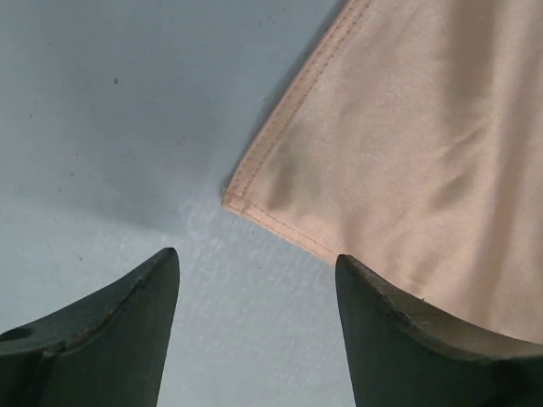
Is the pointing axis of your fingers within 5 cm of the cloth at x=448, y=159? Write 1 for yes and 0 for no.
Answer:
0
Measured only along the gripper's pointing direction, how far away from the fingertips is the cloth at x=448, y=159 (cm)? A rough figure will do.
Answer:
approximately 4 cm
